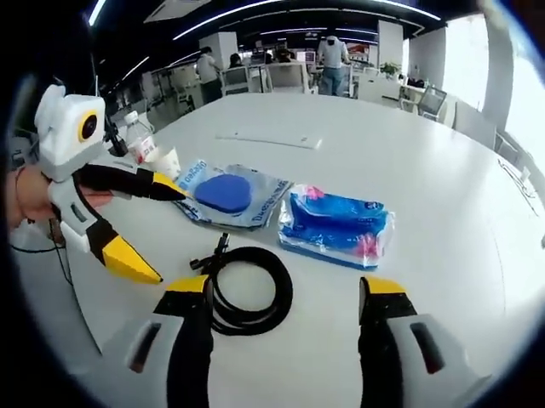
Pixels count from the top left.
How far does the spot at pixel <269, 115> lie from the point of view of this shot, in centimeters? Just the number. 58.7
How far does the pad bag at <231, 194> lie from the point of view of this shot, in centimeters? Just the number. 27.6
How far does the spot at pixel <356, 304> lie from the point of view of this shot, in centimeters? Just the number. 15.5
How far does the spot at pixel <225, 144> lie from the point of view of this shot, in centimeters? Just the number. 43.9
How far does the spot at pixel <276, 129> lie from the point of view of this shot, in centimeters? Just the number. 48.1
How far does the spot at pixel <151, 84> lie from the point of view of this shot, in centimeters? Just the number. 337.7
